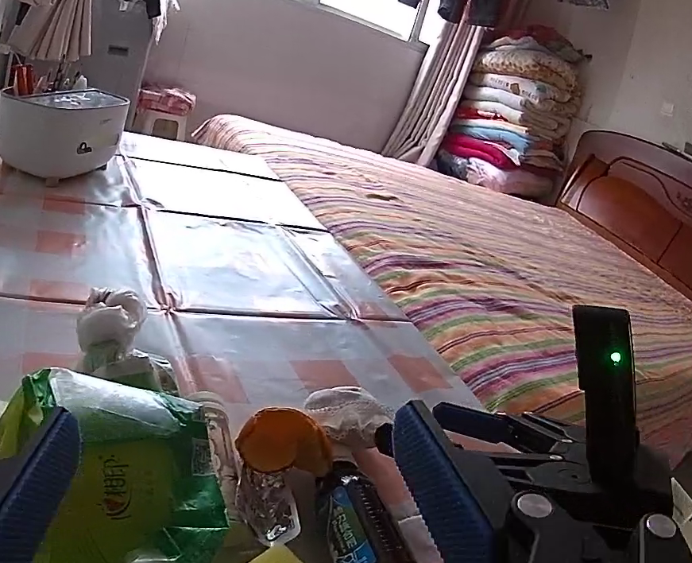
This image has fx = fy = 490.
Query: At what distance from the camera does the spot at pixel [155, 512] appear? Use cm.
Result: 18.6
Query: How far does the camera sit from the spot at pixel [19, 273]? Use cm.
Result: 37.5
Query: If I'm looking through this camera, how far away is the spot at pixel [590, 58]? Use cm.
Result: 261.0
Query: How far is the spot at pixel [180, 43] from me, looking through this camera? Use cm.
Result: 232.1
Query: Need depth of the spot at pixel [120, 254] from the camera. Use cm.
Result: 48.2
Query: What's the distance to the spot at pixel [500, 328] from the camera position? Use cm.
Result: 66.0
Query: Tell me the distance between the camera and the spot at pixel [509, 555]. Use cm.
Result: 7.5
